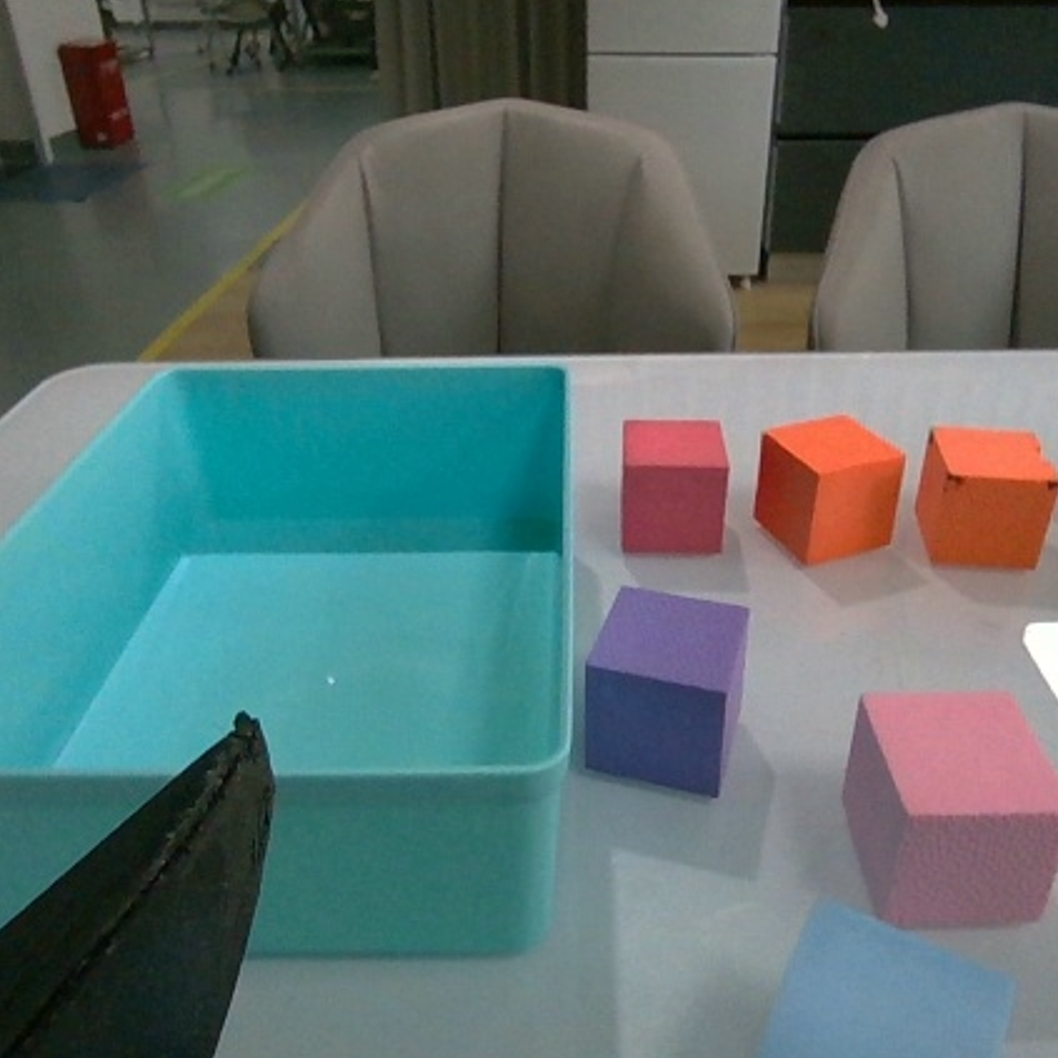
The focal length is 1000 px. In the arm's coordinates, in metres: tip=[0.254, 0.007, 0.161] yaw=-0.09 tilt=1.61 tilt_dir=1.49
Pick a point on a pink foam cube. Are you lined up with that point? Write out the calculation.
Pink foam cube: pixel (956, 804)
Going straight down, the gripper lands: below the image
Offset right in the image ≈ 0.132 m
Offset up in the image ≈ 0.171 m
Image right, in the arm's axes = (cos(yaw), sin(yaw)) = (cos(-0.09), sin(-0.09)) = (0.996, -0.090)
Image up, in the arm's axes = (-sin(yaw), cos(yaw)) = (0.090, 0.996)
Move = offset right × image right + offset up × image up = 0.132 × (0.996, -0.090) + 0.171 × (0.090, 0.996) = (0.147, 0.158) m
New position = tip + move = (0.254, 0.007) + (0.147, 0.158) = (0.401, 0.165) m
Length of the move = √(0.147² + 0.158²) = 0.216 m
Lined up (within 0.02 m)? 0.216 ≥ 0.02, so no
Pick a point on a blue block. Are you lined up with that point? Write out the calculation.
Blue block: pixel (879, 1009)
Going straight down, the gripper lands: below the image
Offset right in the image ≈ 0.086 m
Offset up in the image ≈ 0.099 m
Image right, in the arm's axes = (cos(yaw), sin(yaw)) = (cos(-0.09), sin(-0.09)) = (0.996, -0.090)
Image up, in the arm's axes = (-sin(yaw), cos(yaw)) = (0.090, 0.996)
Move = offset right × image right + offset up × image up = 0.086 × (0.996, -0.090) + 0.099 × (0.090, 0.996) = (0.095, 0.091) m
New position = tip + move = (0.254, 0.007) + (0.095, 0.091) = (0.349, 0.098) m
Length of the move = √(0.095² + 0.091²) = 0.132 m
Lined up (within 0.02 m)? 0.132 ≥ 0.02, so no
